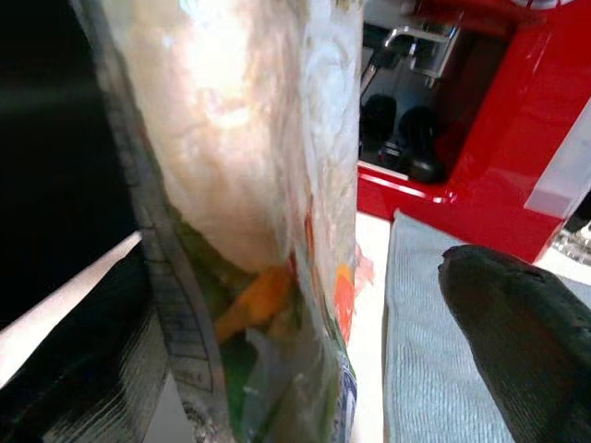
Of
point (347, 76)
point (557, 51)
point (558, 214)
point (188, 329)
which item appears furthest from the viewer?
point (558, 214)

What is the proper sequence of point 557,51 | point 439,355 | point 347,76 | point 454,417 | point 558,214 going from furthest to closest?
point 558,214 > point 557,51 > point 439,355 > point 454,417 > point 347,76

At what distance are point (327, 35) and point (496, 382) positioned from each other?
0.090 m

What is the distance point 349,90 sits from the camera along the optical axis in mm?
121

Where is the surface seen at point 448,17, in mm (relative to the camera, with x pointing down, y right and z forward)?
(-163, 126, 301)

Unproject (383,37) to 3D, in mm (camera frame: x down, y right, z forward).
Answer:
(-156, 78, 319)

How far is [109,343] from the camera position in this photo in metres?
0.060

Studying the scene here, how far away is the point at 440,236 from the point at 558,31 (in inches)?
6.98

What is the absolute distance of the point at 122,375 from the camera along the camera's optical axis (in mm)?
62

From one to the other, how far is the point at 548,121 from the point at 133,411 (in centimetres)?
33.7

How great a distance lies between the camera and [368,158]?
376 millimetres

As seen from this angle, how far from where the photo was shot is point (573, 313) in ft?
0.207

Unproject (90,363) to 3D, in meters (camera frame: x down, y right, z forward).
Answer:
(0.022, -0.031, 0.057)

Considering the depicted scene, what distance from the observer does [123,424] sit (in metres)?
0.064

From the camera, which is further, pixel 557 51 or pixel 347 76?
pixel 557 51

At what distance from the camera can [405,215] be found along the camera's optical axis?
348 millimetres

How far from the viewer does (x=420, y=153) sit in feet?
1.182

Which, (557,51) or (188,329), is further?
(557,51)

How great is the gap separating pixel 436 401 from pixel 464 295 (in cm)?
11.8

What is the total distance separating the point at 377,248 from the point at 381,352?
0.381 feet

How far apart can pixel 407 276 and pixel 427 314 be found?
0.041 metres

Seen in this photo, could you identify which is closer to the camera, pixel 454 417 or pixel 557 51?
pixel 454 417

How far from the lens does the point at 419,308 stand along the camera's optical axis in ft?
0.800
